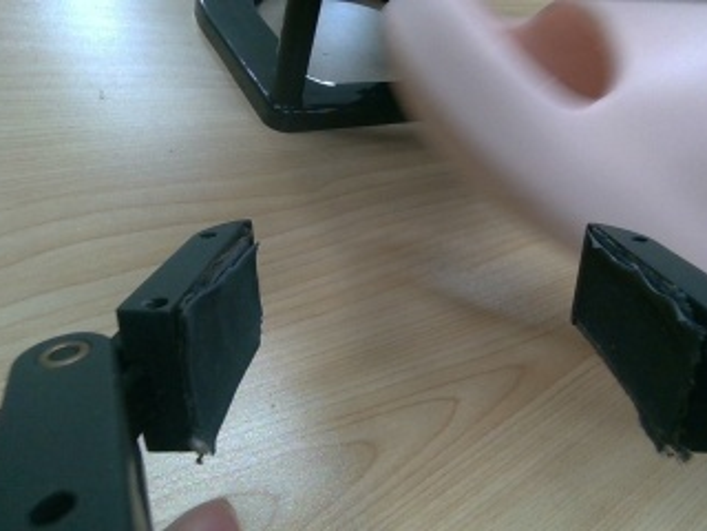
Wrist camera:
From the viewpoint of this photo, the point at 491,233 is 26.0 centimetres away.
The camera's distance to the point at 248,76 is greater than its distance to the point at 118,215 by 7.3 centimetres.
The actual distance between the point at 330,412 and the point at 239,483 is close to 3.7 centimetres.
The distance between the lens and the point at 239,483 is 14.7 centimetres.
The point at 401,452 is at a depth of 16.6 centimetres.
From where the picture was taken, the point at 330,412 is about 16.9 centimetres away.
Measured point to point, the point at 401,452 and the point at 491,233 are 13.9 centimetres apart.
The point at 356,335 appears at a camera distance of 19.3 centimetres.
